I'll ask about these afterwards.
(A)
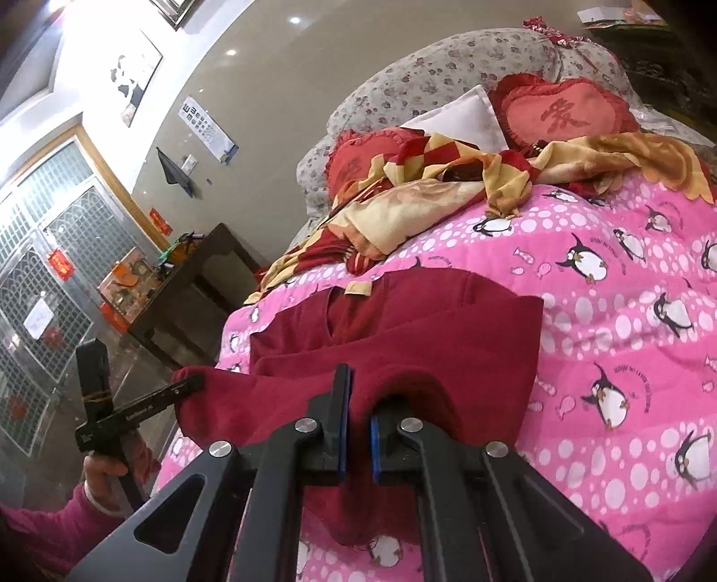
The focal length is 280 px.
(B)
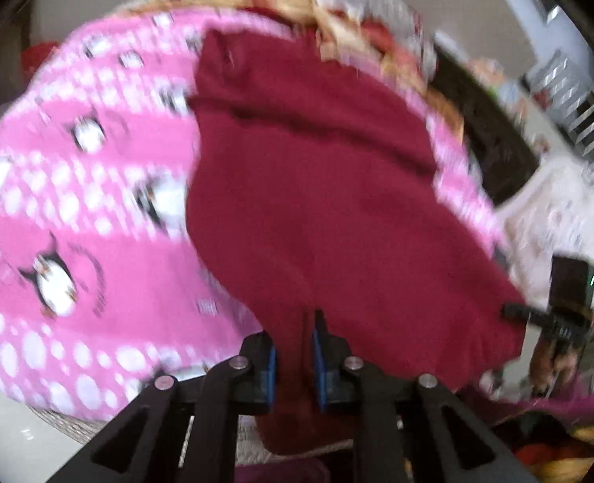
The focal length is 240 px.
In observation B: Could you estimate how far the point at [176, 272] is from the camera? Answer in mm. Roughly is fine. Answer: 155
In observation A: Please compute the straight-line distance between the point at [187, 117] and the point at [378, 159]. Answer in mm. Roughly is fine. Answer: 1538
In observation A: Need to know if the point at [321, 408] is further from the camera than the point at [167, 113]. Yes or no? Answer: no
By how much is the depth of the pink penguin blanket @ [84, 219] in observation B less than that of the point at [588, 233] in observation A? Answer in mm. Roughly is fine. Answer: 71
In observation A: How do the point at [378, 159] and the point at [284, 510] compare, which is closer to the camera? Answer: point at [284, 510]
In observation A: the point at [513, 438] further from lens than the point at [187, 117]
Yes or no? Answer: no
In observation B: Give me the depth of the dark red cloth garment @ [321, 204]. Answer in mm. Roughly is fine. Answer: 212
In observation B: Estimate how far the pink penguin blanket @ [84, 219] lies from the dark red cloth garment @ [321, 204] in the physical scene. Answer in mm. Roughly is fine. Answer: 200
